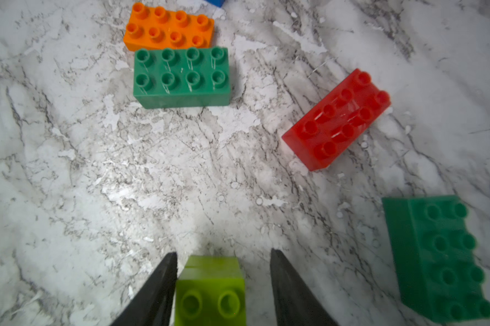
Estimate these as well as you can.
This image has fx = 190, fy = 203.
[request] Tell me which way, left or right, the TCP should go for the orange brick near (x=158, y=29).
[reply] left
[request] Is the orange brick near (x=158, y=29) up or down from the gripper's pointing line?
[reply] up
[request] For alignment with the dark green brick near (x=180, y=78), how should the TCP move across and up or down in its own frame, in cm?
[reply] 3.0 centimetres to the left / 7.8 centimetres up
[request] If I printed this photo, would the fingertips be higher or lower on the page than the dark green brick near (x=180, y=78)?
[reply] lower
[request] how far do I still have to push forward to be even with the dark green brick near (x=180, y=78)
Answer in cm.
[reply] 7.2 centimetres
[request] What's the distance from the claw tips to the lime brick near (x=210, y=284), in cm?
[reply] 1.6 centimetres
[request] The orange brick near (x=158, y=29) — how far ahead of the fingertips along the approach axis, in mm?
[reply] 98 millimetres
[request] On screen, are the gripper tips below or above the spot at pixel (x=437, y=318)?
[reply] above
